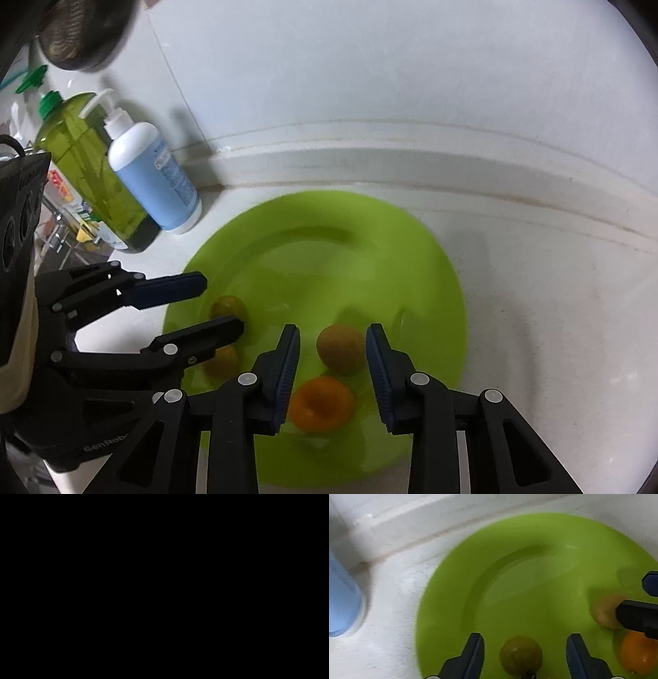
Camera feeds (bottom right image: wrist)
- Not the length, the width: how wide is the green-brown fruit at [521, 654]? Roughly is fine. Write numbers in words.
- One inch
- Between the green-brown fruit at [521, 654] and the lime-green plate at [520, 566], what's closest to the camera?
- The green-brown fruit
